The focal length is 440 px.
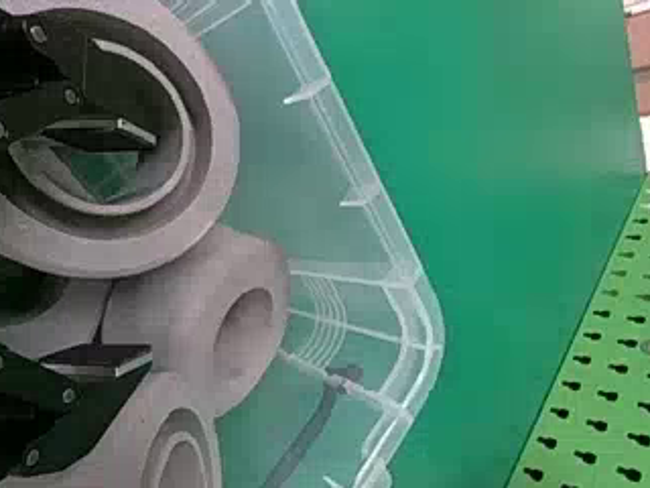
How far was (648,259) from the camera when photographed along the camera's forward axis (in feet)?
2.46

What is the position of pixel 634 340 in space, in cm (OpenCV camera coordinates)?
(47.5, 14.8, 64.8)

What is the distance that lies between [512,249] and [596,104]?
1.156 ft

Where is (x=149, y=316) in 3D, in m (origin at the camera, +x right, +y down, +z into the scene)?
(-0.075, 0.031, 0.189)

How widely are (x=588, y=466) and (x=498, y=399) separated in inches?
5.75

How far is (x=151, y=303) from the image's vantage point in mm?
191

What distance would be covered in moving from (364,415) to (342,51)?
281 mm

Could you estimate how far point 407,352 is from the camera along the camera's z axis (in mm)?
217

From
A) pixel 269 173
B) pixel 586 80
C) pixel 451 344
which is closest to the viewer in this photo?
pixel 269 173

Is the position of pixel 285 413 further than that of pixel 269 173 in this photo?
Yes

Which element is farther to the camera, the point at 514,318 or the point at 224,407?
the point at 514,318

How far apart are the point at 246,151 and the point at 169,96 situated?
0.05m

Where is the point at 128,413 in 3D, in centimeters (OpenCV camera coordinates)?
(-5.9, 5.1, 13.3)

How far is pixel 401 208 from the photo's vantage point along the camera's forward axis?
415 mm

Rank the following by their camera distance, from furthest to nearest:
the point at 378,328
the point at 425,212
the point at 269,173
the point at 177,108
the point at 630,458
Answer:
the point at 630,458 > the point at 425,212 > the point at 378,328 > the point at 269,173 > the point at 177,108

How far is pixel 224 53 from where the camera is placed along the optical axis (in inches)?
6.83

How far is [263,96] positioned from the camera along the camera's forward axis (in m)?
0.18

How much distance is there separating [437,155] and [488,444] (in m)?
0.37

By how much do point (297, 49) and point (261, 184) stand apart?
79mm

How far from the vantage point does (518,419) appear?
23.30 inches

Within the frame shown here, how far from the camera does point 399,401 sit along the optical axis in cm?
20.7

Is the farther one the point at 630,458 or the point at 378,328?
the point at 630,458

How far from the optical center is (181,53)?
0.535ft
